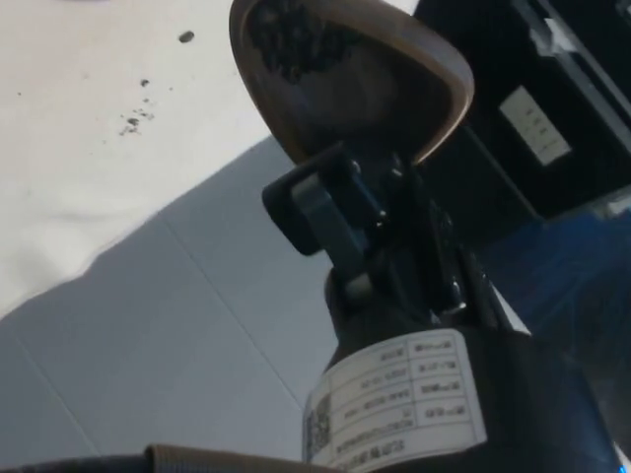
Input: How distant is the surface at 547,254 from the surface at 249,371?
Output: 5.2 feet.
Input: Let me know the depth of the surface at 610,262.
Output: 7.1 feet.
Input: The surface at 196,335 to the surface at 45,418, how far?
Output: 0.8 feet.
